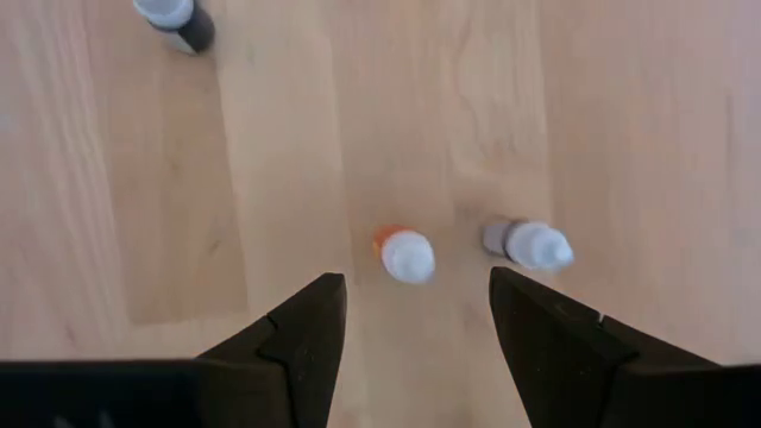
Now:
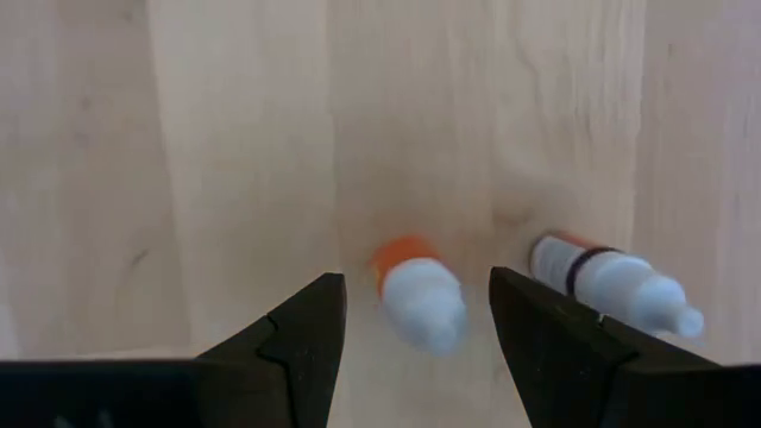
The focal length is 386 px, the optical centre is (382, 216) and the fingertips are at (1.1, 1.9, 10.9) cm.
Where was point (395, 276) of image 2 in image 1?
[388, 243]
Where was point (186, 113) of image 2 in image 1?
[244, 151]
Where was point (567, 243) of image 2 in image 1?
[503, 220]
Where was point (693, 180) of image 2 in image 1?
[589, 175]
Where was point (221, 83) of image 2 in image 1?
[268, 131]
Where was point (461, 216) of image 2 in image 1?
[432, 208]
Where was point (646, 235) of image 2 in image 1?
[561, 215]
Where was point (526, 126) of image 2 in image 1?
[471, 148]
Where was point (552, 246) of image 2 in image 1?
[494, 224]
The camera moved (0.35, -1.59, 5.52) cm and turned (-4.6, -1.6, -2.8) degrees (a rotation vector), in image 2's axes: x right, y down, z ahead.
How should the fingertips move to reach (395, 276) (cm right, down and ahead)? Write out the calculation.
In image 1: (388, 243)
Lens distortion: small
Corrected for the turn = (388, 243) rotated by (4.6, 1.6, 2.8) degrees = (398, 213)
Shift in y = 213 - 276 = -63 px
Pixels from centre = 213 - 216 = -3 px
Depth = (focal length * move down - pixels from centre * move ahead) / shift = (386 * (-1.59) - (-3) * 5.52) / (-63) = (-613.74 - (-16.56)) / (-63) = -597.18 / (-63) = 9.5 cm
Right of the camera = (x - centre x) * depth / focal length = (395 - 382) * 9.5 / 386 = 0.3 cm
Down from the camera = (y - centre y) * depth / focal length = (276 - 216) * 9.5 / 386 = 1.5 cm
From the fingertips = (right, down, depth) - fingertips = (0.3, 1.5, 9.5) - (1.1, 1.9, 10.9) = (-0.8, -0.4, -1.4) cm
Between the fingers? yes
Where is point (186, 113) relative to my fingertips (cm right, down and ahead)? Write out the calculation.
In image 1: (244, 151)
Lens distortion: small
Corrected for the turn = (244, 151) rotated by (4.6, 1.6, 2.8) degrees = (258, 113)
Shift in x = 258 - 186 = 72 px
Pixels from centre = 258 - 382 = -124 px
Depth = (focal length * move right - pixels from centre * move ahead) / shift = (386 * 0.35 - (-124) * 5.52) / 72 = (135.1 - (-684.48)) / 72 = 819.58 / 72 = 11.4 cm
Right of the camera = (x - centre x) * depth / focal length = (186 - 382) * 11.4 / 386 = -5.8 cm
Down from the camera = (y - centre y) * depth / focal length = (113 - 216) * 11.4 / 386 = -3.0 cm
From the fingertips = (right, down, depth) - fingertips = (-5.8, -3.0, 11.4) - (1.1, 1.9, 10.9) = (-6.9, -4.9, 0.5) cm
Between the fingers? no
